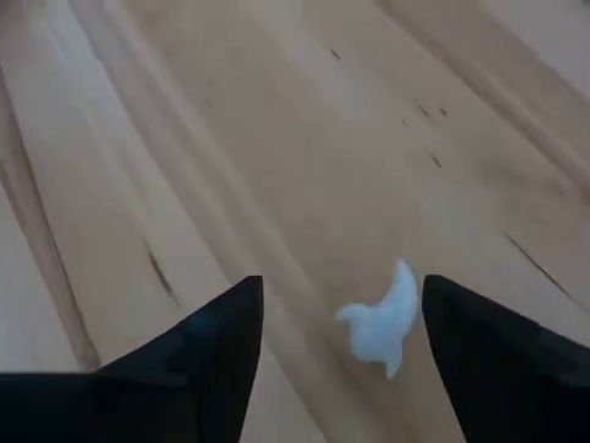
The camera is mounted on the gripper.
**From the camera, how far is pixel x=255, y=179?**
Roughly 6.2 inches

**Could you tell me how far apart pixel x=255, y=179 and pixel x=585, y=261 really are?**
Roughly 4.5 inches

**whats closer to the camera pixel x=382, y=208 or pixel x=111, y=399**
Pixel x=111, y=399

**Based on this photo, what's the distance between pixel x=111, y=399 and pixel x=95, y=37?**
Roughly 8.4 inches

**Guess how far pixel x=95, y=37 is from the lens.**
Roughly 8.0 inches

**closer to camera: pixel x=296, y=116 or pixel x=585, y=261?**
Pixel x=585, y=261

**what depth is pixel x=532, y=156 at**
Roughly 5.2 inches

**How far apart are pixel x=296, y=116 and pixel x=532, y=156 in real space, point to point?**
Roughly 3.4 inches

